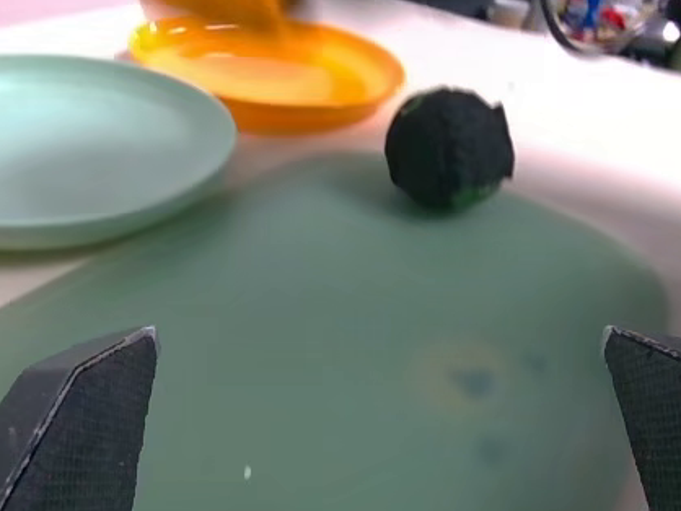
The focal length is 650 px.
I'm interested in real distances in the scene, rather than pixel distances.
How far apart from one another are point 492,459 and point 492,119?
0.172m

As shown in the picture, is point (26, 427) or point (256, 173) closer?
point (26, 427)

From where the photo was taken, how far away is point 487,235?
328 mm

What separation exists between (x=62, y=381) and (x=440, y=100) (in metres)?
0.269

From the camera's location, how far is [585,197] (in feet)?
1.258

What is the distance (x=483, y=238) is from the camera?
1.063 ft

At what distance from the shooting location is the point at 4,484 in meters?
0.058

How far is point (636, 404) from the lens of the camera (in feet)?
0.307

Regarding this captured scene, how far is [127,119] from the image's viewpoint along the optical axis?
0.374m

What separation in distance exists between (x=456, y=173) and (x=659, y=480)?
0.227 meters

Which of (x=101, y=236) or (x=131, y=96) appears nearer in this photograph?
(x=101, y=236)

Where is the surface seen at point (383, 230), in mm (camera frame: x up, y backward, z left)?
(12, -317, -21)

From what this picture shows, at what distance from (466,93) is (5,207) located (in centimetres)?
22.1

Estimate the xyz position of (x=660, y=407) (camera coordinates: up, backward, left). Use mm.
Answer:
(-21, -87, -43)

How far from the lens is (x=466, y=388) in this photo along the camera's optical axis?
0.756ft

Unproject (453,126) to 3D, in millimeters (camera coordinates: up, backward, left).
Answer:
(59, -300, -51)

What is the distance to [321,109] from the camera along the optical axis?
40.1 centimetres

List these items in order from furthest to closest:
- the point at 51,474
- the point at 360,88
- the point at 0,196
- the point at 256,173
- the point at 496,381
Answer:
the point at 360,88
the point at 256,173
the point at 0,196
the point at 496,381
the point at 51,474

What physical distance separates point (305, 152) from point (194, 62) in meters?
0.153

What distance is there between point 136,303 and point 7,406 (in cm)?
18.0

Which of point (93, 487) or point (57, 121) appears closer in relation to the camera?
point (93, 487)

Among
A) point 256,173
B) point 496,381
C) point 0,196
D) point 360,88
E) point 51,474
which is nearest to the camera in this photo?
point 51,474

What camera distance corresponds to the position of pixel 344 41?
21.10 inches
